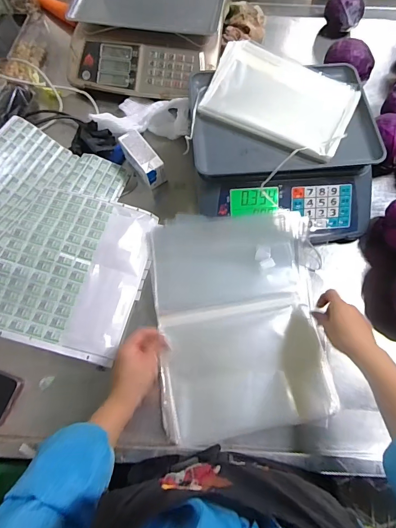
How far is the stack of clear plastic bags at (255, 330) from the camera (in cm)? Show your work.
Endpoints: (193, 215), (193, 449)
Real size ≈ 40.3 cm
Size in the image = 449 - 215 = 234 px
Focal length ≈ 350 px
Depth = focal length · real size / size in the image = 350 · 40.3 / 234 = 60.3 cm
